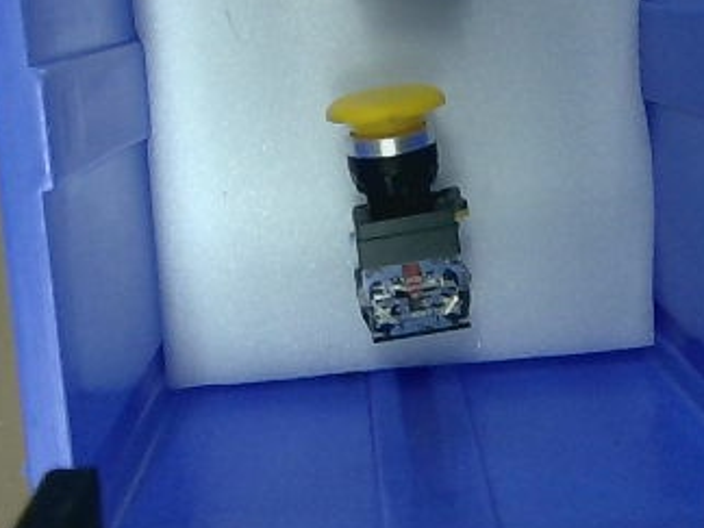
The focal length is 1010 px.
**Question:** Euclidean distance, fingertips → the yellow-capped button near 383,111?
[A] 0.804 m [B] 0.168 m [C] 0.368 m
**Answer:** [B] 0.168 m

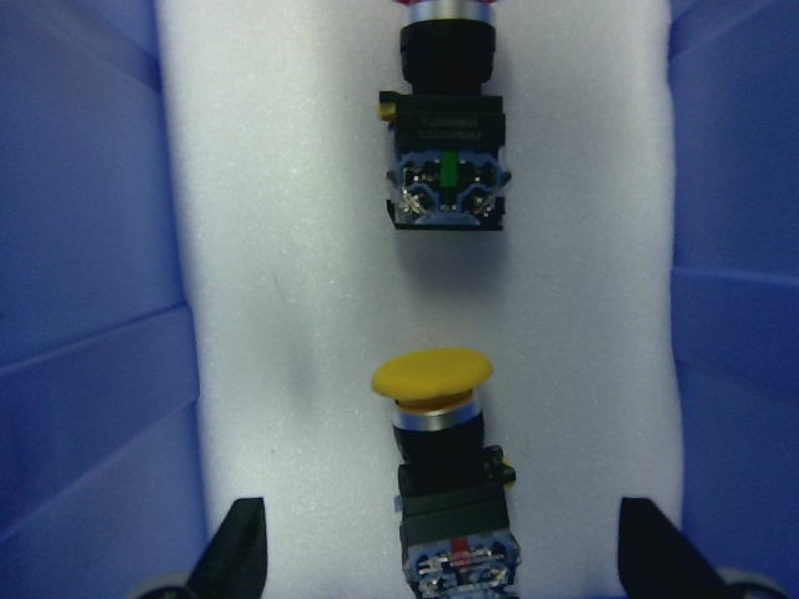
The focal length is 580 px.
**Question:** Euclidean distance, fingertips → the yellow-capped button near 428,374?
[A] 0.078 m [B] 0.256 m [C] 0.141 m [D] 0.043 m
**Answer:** [D] 0.043 m

